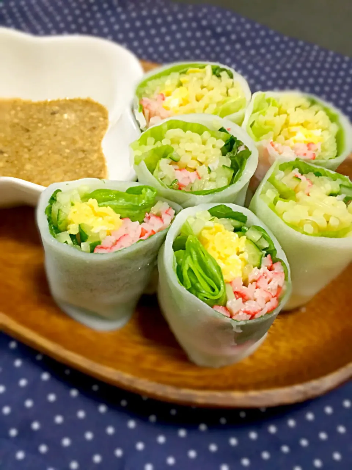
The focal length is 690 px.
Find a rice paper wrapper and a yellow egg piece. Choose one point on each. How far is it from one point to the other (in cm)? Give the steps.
Rice paper wrapper: pixel (204, 320), depth ≈ 22.5 cm
Yellow egg piece: pixel (225, 250), depth ≈ 23.0 cm
Difference in the image plane ≈ 2.4 cm
Depth difference = 23.0 − 22.5 = 0.5 cm
Distance = √(difference in the image plane² + depth difference²) = √(2.4² + 0.5²) = 2.5 cm
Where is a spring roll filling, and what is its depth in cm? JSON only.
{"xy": [106, 217], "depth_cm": 23.2}
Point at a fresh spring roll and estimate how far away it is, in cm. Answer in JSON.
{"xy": [221, 283], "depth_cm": 22.3}
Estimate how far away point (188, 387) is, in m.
0.229
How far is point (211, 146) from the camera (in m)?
0.259
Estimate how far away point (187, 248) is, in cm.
22.9
